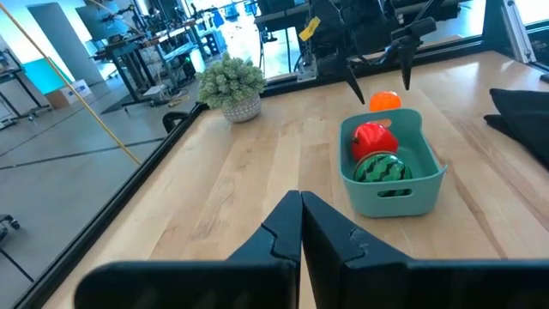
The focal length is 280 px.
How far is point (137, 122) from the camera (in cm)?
359.7
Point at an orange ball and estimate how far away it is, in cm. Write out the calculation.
Position in the image: (383, 101)
Edges: (370, 101), (401, 101)
Size in pixels = 401 - 370 = 31 px
True size ~ 5.0 cm
Depth = focal length * true size / size in pixels = 280 * 5.0 / 31 = 45.2 cm
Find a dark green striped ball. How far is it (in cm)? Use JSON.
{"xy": [382, 167], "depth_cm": 29.2}
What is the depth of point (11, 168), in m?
3.36
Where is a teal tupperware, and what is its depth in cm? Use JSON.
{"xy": [414, 204], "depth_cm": 28.6}
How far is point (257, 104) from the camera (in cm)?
62.0
